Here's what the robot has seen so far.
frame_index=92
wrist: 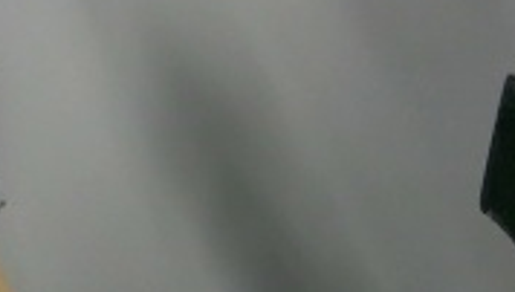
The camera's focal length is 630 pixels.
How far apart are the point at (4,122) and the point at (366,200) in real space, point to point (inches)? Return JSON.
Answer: {"result_in": 3.8}
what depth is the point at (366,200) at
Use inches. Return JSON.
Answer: {"result_in": 6.6}
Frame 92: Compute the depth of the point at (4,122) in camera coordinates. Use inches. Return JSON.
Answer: {"result_in": 6.5}
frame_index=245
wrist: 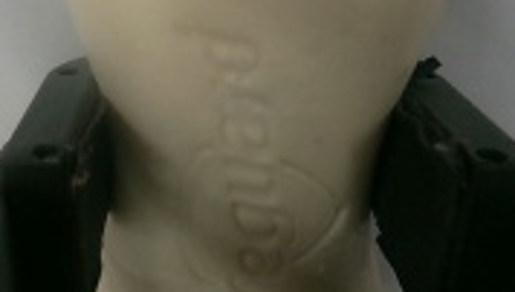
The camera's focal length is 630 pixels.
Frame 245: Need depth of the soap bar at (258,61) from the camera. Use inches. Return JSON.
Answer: {"result_in": 2.6}
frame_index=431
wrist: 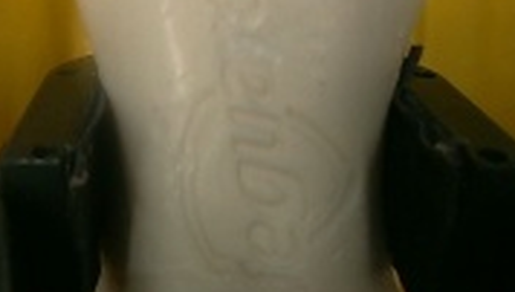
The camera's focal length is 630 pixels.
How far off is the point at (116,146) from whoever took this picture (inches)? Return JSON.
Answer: {"result_in": 2.9}
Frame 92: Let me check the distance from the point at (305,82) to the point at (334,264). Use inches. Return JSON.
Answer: {"result_in": 1.9}
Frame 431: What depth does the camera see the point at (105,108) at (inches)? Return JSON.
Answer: {"result_in": 3.0}
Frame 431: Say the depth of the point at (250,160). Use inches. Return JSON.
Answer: {"result_in": 2.7}
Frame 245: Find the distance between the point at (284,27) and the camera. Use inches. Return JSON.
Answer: {"result_in": 2.5}
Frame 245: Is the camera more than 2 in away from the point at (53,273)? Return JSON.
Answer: {"result": true}
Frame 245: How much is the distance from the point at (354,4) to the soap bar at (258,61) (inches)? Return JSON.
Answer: {"result_in": 0.5}
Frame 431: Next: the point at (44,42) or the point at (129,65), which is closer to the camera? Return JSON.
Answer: {"result": "point at (129,65)"}
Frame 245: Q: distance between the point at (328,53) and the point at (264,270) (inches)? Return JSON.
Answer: {"result_in": 1.2}
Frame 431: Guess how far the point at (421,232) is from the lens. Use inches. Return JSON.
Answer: {"result_in": 3.0}
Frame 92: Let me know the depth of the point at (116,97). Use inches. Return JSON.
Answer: {"result_in": 6.5}
